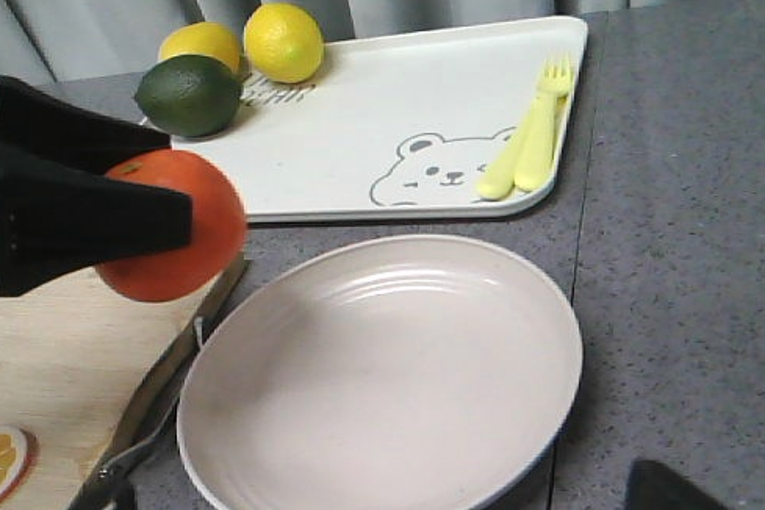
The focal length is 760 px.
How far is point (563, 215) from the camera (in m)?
0.46
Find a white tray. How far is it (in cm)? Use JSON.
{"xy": [343, 146], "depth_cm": 58.9}
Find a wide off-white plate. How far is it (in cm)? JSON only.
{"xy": [391, 382], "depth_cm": 38.9}
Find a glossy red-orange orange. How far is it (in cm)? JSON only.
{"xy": [163, 276], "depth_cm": 31.5}
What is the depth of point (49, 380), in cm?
44.6
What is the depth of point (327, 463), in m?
0.36
